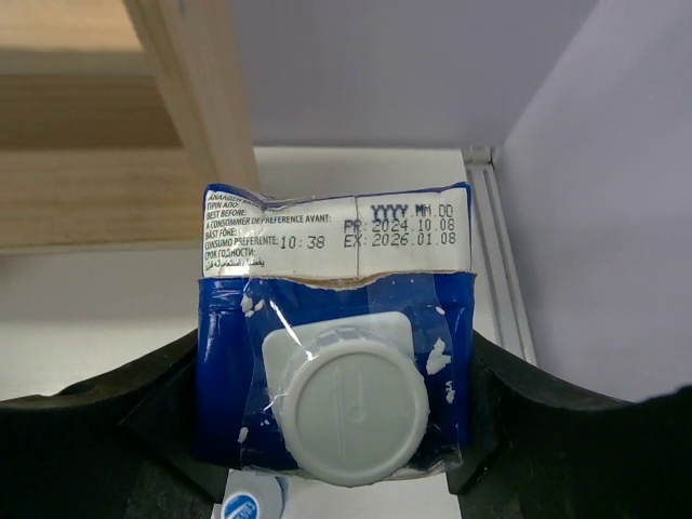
| depth reading for the spot at (288, 284) (inches) | 3.7 |
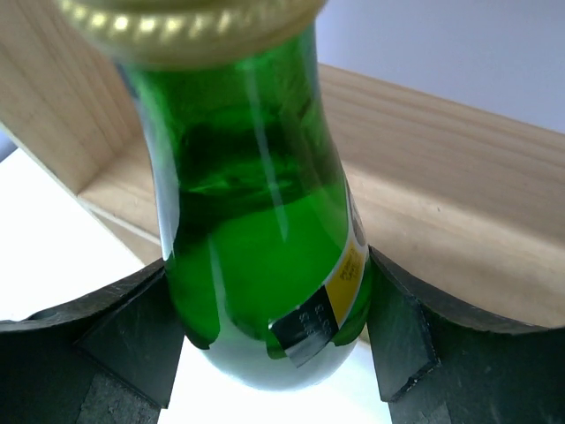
| depth reading for the spot at (244, 200) (inches) | 3.3 |
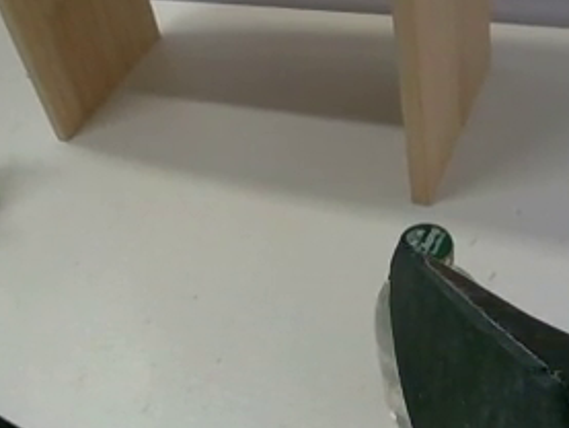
| depth reading for the spot at (161, 99) (inches) | 33.8 |
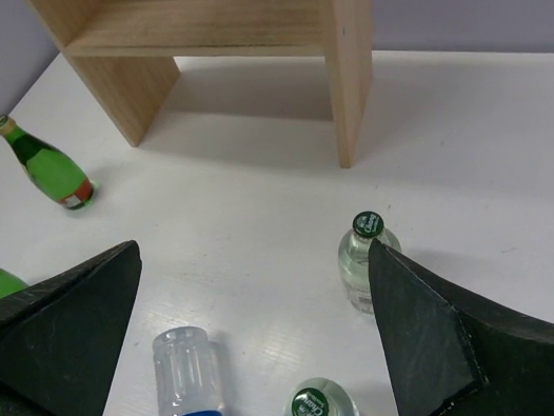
| depth reading for the spot at (382, 186) (inches) | 23.0 |
